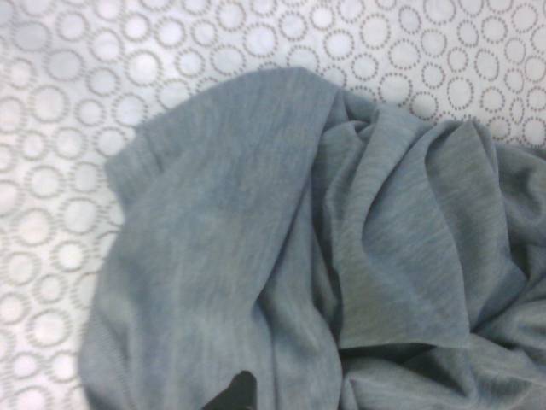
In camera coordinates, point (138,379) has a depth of 246 mm.
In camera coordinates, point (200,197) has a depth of 256 mm.
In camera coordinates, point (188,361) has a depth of 244 mm.
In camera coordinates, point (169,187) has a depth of 259 mm.
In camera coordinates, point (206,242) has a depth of 252 mm.
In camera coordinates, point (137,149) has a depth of 266 mm.
